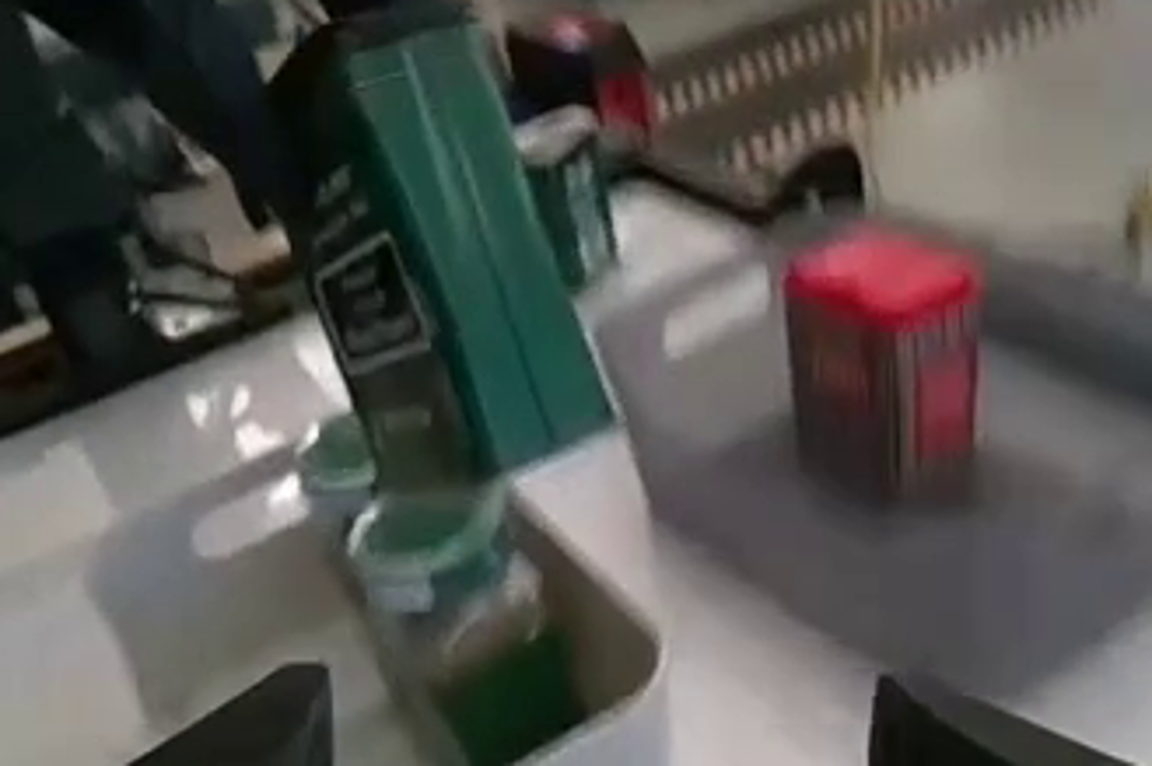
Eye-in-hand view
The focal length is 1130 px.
- What's the grasp width for the red-topped container seen at (x=880, y=358), in centimetres? Reply in plain English.
- Measured across, the red-topped container seen at (x=880, y=358) comes to 7.0 centimetres.
- how long is the thing, the red-topped container seen at (x=880, y=358)
Give it in centimetres. Reply in plain English.
- The longest measurement of the red-topped container seen at (x=880, y=358) is around 10.8 centimetres.
- Estimate the real-world distance between the red-topped container seen at (x=880, y=358) and the green jar seen at (x=456, y=634). Give it in centimetres. Reply in plain English.
- The 3D distance between the red-topped container seen at (x=880, y=358) and the green jar seen at (x=456, y=634) comes to 19.9 centimetres.
- Which sits in front relative to the camera, the green jar seen at (x=456, y=634) or the tin seen at (x=456, y=236)? Reply in plain English.
- Between the green jar seen at (x=456, y=634) and the tin seen at (x=456, y=236), the one that comes first in depth is the tin.
